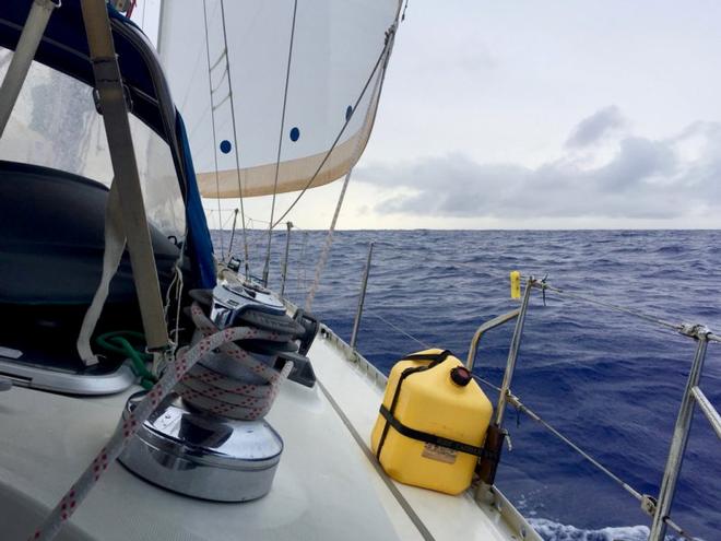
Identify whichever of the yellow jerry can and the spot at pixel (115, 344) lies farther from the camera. The yellow jerry can.
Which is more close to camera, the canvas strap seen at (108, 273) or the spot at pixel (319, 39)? The canvas strap seen at (108, 273).
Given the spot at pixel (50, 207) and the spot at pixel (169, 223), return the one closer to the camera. The spot at pixel (50, 207).
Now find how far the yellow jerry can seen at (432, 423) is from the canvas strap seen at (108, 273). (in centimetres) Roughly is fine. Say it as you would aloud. Eighty-nine centimetres.
